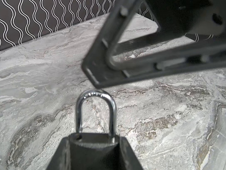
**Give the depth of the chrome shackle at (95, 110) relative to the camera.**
14.5 inches

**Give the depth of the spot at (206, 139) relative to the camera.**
14.4 inches

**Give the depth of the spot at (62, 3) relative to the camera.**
21.6 inches

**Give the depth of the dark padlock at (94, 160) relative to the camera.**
3.5 inches

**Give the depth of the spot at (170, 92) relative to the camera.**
17.2 inches

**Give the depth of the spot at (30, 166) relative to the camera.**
10.9 inches

